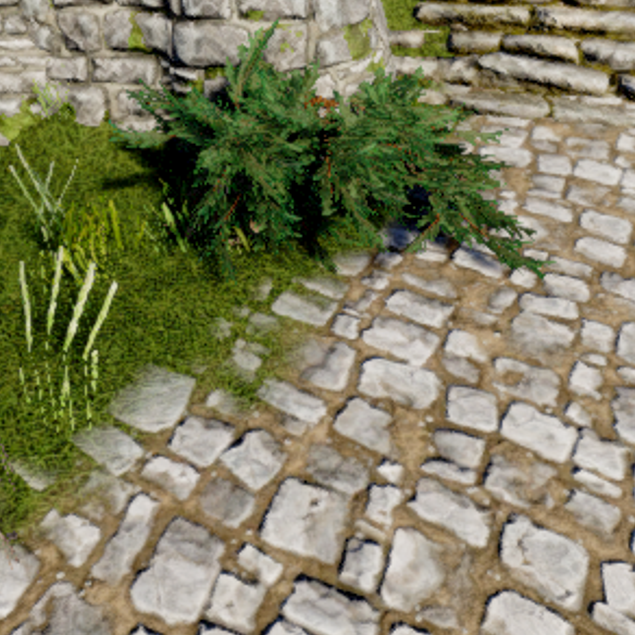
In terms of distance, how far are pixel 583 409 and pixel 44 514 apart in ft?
8.84

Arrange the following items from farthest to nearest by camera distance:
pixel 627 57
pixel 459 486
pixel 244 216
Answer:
pixel 627 57, pixel 244 216, pixel 459 486

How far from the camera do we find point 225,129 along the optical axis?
3950 millimetres

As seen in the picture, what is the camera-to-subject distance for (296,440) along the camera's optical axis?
362cm

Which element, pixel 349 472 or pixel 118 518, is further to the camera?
pixel 349 472

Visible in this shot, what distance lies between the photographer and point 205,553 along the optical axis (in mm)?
3157

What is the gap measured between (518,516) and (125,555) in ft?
5.65

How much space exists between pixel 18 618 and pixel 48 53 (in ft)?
15.0

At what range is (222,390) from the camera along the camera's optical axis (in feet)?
12.5

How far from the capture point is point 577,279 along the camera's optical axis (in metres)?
4.70

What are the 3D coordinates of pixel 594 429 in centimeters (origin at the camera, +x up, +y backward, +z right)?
(-52, -379, 138)

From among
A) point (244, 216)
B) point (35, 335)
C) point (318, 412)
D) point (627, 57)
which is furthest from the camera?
point (627, 57)

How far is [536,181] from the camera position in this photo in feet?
18.2

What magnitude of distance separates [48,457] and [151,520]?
0.63 meters

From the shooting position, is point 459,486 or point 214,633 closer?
point 214,633

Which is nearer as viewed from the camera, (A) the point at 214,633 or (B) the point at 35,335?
(A) the point at 214,633

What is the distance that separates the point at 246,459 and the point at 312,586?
26.0 inches

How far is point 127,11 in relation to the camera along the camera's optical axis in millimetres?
5322

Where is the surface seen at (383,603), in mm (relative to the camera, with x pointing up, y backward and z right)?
(-1086, -3060, 249)

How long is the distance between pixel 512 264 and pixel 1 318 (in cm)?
321

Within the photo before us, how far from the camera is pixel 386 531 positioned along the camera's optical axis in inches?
130

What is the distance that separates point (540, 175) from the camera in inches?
221

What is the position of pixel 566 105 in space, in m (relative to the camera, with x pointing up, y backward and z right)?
(1.93, -6.15, 2.23)
